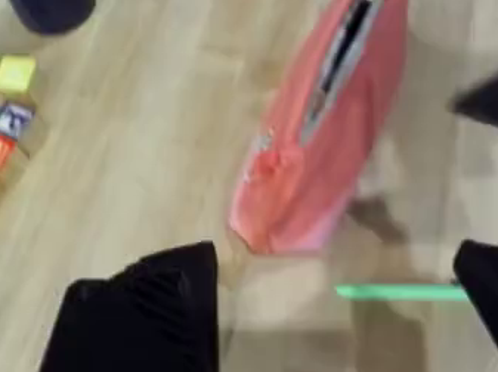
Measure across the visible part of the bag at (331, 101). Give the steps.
Real size: about 18.5 cm
Opposite edges: (267, 252), (373, 5)
Size in the image = sqrt((373 - 267)^2 + (252 - 5)^2) = 269 px
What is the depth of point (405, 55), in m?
0.461
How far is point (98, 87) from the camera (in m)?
0.471
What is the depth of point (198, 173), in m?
0.435
